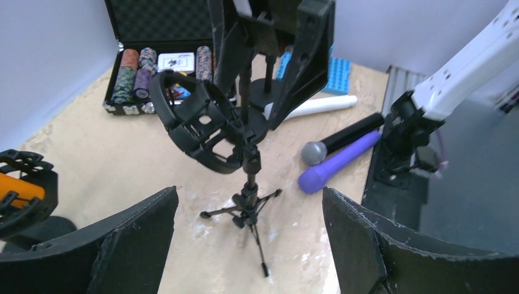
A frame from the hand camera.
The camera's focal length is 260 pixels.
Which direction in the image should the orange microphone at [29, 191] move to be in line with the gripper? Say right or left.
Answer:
Right.
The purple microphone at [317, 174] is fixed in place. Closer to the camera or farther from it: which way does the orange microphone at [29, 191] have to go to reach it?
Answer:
Farther.
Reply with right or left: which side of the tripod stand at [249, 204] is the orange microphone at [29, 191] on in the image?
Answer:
Left.
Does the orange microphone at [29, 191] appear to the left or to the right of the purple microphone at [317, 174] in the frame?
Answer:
Left.
